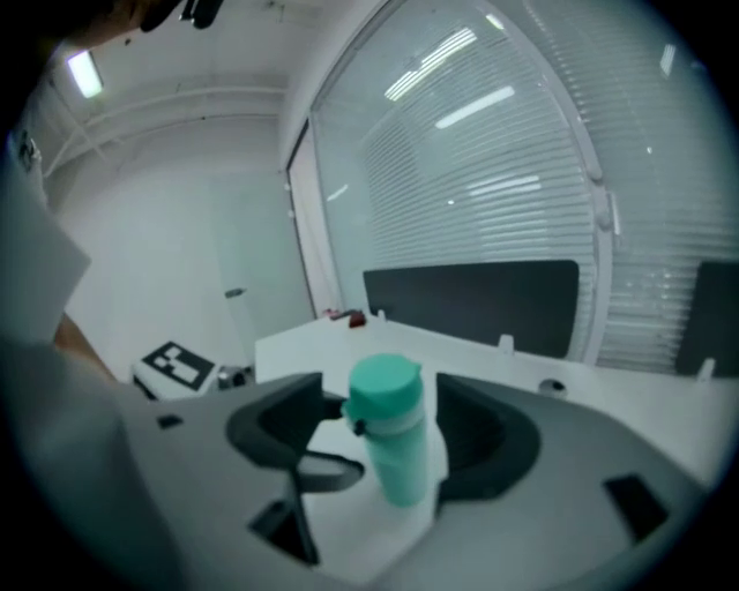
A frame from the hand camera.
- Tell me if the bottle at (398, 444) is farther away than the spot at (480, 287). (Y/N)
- N.
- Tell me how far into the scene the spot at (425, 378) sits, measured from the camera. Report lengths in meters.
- Approx. 0.395 m.
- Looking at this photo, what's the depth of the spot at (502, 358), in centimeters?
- Approx. 38.0 cm.
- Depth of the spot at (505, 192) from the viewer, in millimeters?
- Approx. 345 mm.
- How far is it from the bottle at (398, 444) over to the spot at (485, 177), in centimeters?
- Approx. 57.8 cm.
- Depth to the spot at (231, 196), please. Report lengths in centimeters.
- Approx. 147.6 cm.
